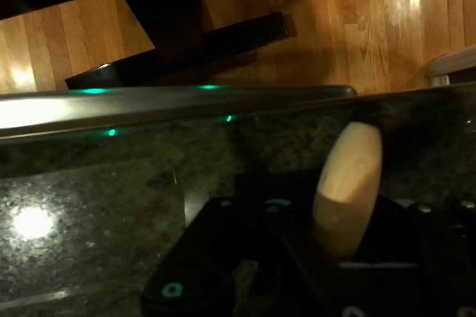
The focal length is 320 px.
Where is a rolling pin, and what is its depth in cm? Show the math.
Pixel: (350, 177)
Edges: (318, 183), (376, 199)
Apparent span = √((376 − 318)² + (199 − 183)²) = 60 px
Real span ≈ 2.5 cm
Distance from the camera = focal length × real span ÷ apparent span = 320 × 2.5 ÷ 60 = 13.3 cm
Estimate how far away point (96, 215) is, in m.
0.146
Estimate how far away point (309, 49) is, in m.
1.115
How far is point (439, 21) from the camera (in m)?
1.203
